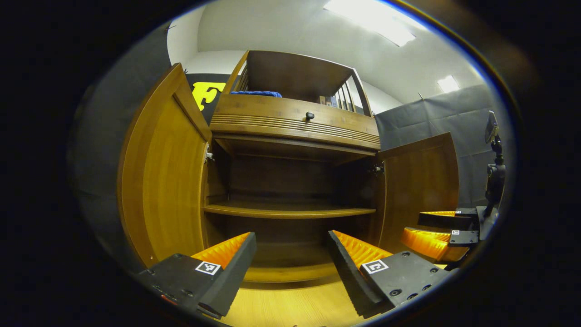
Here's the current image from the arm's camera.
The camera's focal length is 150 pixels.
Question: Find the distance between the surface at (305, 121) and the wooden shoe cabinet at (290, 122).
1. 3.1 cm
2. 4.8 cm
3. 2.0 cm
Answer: 2

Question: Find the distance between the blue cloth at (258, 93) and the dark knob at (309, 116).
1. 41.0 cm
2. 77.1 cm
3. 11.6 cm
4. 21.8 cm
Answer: 4

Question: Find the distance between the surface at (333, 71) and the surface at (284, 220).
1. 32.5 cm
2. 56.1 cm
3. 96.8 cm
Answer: 3

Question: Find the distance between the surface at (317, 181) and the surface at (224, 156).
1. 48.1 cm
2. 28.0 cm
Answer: 1

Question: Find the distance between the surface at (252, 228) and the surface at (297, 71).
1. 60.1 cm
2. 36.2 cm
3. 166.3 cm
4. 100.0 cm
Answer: 4

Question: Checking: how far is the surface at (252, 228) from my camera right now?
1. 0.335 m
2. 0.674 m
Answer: 2

